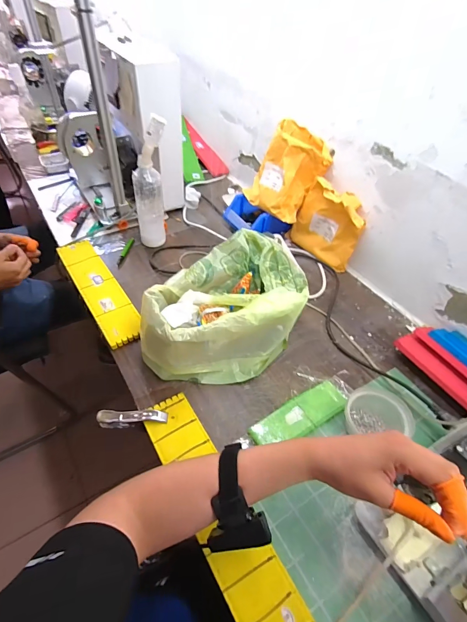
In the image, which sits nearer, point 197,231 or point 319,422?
point 319,422

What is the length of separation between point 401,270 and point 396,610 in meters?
0.580

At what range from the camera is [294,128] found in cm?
79.7

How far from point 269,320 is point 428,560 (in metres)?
0.390

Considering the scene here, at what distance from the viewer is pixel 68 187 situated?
0.961 metres

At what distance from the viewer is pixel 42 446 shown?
39.79 inches

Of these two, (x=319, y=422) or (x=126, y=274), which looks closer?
(x=319, y=422)

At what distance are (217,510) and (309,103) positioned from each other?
2.745 feet

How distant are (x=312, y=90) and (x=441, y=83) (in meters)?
0.286

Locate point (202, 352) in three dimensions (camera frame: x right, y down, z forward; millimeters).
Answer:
(-56, 75, 547)

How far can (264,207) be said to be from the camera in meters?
0.818

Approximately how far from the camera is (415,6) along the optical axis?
0.548m

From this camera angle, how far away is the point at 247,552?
38.8 centimetres

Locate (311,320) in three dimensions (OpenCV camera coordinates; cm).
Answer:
(16.4, 2.5, 69.1)

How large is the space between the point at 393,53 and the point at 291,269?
15.46 inches

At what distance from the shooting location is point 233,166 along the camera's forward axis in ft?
3.523

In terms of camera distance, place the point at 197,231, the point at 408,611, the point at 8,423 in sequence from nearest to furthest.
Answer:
the point at 408,611, the point at 197,231, the point at 8,423

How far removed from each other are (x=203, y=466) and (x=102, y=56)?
89.7cm

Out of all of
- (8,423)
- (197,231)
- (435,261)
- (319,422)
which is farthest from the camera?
(8,423)

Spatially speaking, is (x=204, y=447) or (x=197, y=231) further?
(x=197, y=231)

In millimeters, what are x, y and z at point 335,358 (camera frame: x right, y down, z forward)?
(199, 96, 634)

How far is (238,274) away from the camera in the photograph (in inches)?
25.17

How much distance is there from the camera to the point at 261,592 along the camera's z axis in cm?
36.3
